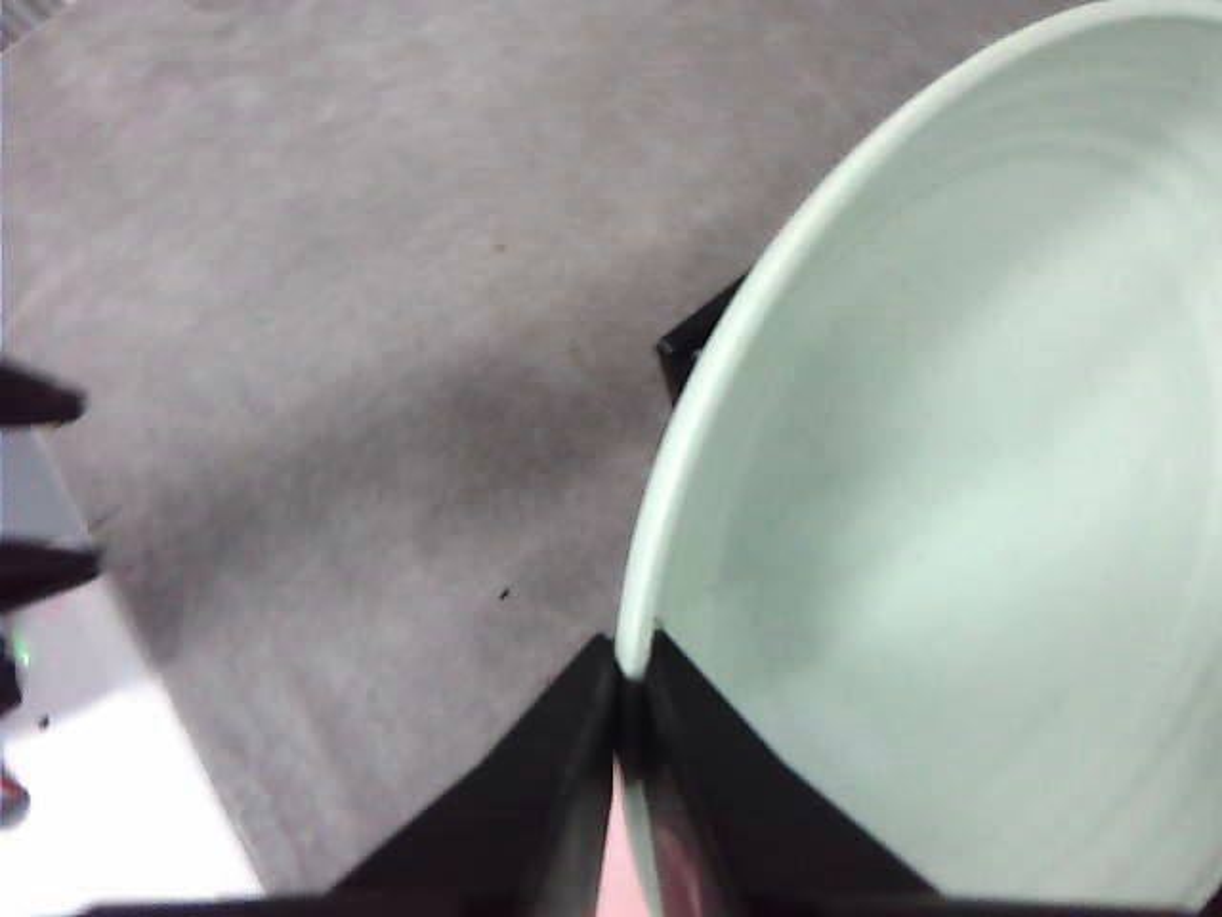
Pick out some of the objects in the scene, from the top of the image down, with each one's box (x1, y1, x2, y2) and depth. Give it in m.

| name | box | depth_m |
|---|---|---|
| black plastic object | [655, 275, 745, 401] | 0.320 |
| black plastic object | [0, 634, 21, 716] | 0.404 |
| black plastic object | [0, 764, 31, 829] | 0.389 |

